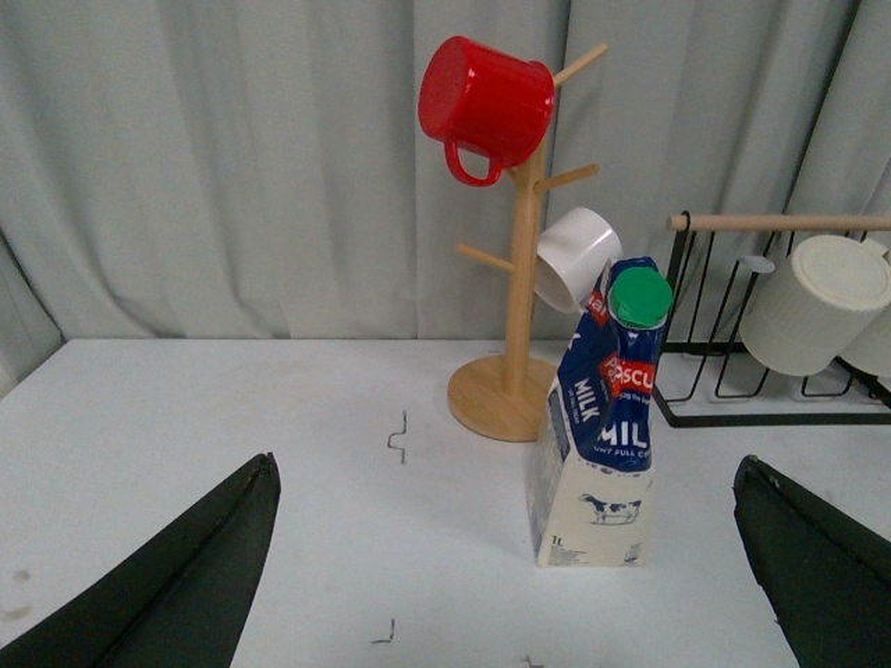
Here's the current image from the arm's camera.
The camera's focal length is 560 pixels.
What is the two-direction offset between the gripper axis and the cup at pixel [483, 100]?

Right by 1.6 cm, up by 2.7 cm.

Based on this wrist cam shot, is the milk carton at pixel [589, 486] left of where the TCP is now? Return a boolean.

False

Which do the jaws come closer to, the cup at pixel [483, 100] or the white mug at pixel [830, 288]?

The cup.

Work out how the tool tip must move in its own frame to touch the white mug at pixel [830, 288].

Right by 27.9 cm, down by 10.1 cm, forward by 29.8 cm.

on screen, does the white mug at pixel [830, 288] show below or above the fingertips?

Above.

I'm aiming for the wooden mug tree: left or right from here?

Right.

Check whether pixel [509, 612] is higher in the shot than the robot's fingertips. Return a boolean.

False.

